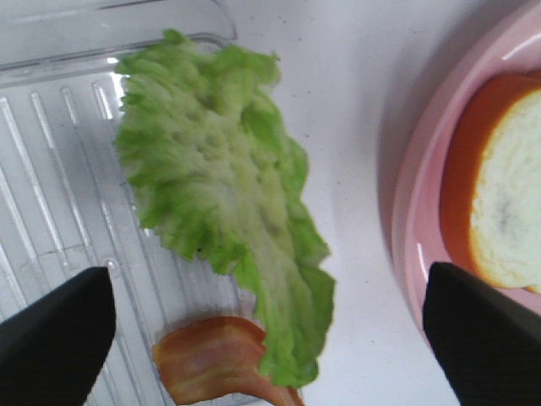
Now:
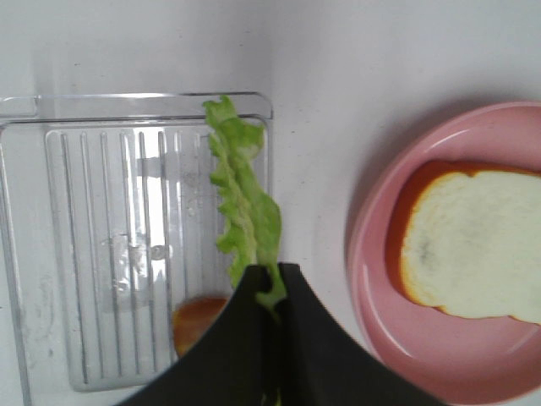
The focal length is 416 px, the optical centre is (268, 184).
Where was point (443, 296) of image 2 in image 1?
[533, 272]
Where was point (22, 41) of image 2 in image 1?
out of view
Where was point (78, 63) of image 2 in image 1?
out of view
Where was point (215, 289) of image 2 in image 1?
[206, 305]
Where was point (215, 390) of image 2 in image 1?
on the gripper
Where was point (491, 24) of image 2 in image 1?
out of view
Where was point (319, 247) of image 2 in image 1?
[343, 225]
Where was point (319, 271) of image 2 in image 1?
[347, 257]
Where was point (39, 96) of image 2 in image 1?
out of view
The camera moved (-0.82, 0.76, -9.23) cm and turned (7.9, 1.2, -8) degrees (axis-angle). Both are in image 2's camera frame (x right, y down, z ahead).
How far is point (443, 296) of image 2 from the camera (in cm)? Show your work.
Match in image 1: (533, 272)
Lens distortion: small
Corrected for the turn = (533, 272) rotated by (-7.9, -1.2, 8) degrees = (513, 370)
Shift in y = 370 − 296 = 74 px
Pixels from centre = 370 − 184 = 186 px
Depth = (focal length × move down − pixels from centre × move ahead) ÷ shift = (416 × 0.76 − 186 × (-9.23)) ÷ 74 = (316.16 − (-1716.78)) ÷ 74 = 2032.94 ÷ 74 = 27.5 cm
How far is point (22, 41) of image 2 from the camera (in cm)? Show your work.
Match in image 1: out of view, so can't triangulate
Depth ≈ 23.4 cm
